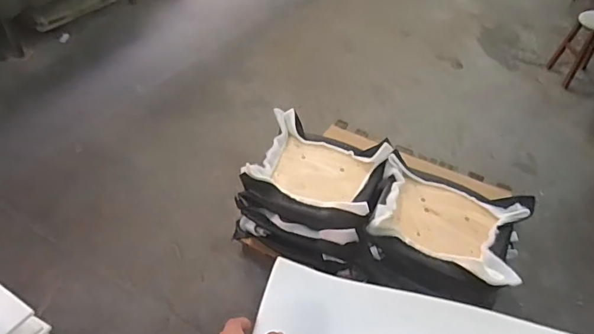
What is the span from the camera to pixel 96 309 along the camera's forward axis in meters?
1.779

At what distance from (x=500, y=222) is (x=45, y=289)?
5.903 ft

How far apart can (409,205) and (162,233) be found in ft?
3.509

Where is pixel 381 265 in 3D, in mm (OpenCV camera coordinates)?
(308, 357, 1668)

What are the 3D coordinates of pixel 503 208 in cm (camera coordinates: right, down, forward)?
(80.8, 16.1, 180.4)

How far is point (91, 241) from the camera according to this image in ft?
6.621

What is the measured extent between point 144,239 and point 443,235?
1.252 meters

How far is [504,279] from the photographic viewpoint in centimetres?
144.1

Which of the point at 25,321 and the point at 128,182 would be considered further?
the point at 128,182

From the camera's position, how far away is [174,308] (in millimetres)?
1800

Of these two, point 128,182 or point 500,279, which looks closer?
point 500,279

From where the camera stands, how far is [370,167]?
1.876m

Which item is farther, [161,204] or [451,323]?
[161,204]

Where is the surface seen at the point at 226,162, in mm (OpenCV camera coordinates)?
(-365, -23, 2373)

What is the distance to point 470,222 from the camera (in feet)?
5.722

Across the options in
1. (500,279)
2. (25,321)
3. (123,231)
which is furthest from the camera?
(123,231)

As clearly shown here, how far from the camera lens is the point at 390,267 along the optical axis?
1654mm

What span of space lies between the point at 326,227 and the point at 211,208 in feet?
2.381

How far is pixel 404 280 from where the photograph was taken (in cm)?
164.6

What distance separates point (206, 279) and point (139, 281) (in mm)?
267

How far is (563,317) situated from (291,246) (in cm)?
120.7

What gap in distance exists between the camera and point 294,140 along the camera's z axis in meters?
1.981

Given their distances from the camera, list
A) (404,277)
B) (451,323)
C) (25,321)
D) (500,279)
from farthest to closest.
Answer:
(404,277)
(500,279)
(25,321)
(451,323)
